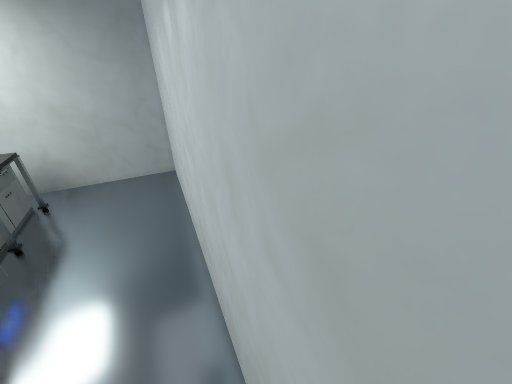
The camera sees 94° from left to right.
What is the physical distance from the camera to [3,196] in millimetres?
3106

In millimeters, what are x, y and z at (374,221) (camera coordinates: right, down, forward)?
(135, 34, 270)

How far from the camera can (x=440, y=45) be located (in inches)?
6.91

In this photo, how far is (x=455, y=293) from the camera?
0.668 feet

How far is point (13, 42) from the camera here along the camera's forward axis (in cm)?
325.1

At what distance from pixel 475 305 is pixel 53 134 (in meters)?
5.178

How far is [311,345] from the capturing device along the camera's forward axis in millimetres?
502

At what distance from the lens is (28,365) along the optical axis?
1.794 m

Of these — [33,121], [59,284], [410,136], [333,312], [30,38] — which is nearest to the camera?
[410,136]

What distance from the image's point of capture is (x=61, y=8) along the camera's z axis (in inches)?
129.42

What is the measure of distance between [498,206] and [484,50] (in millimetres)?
105

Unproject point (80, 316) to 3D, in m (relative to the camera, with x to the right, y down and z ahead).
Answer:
(-1.582, 1.122, 2.132)

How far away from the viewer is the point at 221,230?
1246mm

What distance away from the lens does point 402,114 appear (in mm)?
213

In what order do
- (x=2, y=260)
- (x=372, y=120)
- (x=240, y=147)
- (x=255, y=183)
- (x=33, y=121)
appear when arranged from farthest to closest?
(x=33, y=121), (x=2, y=260), (x=240, y=147), (x=255, y=183), (x=372, y=120)

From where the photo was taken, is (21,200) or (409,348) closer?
(409,348)

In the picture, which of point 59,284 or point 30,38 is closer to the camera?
point 59,284

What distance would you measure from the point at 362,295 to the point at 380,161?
0.606 feet

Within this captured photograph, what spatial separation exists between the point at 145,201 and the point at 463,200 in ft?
13.683

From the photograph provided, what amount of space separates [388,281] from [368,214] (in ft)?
0.258

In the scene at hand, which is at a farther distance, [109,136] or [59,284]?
[109,136]

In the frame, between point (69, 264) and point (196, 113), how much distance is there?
264.9 centimetres

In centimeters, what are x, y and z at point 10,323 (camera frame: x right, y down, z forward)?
(-216.7, 116.1, 208.9)
